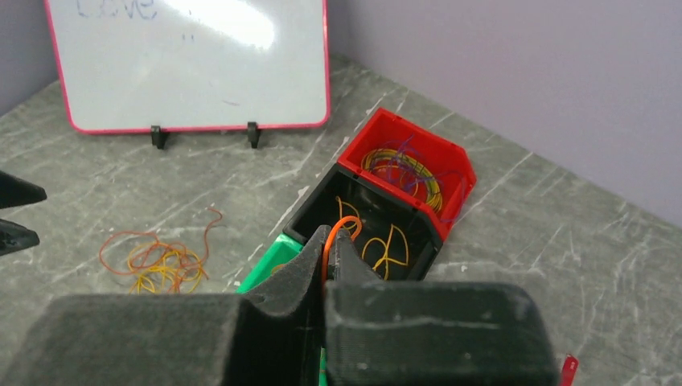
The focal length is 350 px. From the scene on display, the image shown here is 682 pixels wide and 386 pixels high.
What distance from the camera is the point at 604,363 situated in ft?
1.465

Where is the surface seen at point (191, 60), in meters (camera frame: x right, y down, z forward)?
(-0.238, -0.199, 0.528)

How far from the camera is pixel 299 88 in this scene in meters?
0.535

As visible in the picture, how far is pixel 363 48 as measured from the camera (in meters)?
0.646

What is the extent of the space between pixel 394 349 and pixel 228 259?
494 millimetres

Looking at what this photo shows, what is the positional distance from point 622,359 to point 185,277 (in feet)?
1.929

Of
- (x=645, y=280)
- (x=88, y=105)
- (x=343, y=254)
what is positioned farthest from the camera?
(x=88, y=105)

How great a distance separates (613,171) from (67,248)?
2.690ft

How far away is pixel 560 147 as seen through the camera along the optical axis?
22.14 inches

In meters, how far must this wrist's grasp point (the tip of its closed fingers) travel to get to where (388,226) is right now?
0.360

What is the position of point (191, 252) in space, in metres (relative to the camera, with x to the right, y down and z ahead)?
(-0.219, 0.086, 0.490)

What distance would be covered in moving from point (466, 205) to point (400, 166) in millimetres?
119

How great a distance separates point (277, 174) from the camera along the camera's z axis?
0.553m

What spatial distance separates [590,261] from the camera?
1.673 ft

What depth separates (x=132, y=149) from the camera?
563 mm

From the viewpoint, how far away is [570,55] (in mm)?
455

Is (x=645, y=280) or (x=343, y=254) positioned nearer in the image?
(x=343, y=254)

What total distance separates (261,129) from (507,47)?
15.26 inches

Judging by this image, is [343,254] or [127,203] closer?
[343,254]

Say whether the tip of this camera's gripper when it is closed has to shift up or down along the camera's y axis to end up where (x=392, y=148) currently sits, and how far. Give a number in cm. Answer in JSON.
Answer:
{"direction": "up", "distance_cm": 8.7}

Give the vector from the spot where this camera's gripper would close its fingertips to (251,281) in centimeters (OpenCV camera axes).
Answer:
(-10.4, 8.3, 24.8)

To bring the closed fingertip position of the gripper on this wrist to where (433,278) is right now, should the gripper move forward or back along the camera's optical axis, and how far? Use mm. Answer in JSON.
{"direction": "forward", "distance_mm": 339}

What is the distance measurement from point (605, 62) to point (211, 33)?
543 millimetres

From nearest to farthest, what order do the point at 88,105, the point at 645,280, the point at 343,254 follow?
the point at 343,254 < the point at 645,280 < the point at 88,105

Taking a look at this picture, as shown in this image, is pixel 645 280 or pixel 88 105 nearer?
pixel 645 280

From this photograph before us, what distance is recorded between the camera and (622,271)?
505 millimetres

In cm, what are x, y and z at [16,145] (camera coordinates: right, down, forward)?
(-53.3, -7.3, 55.6)
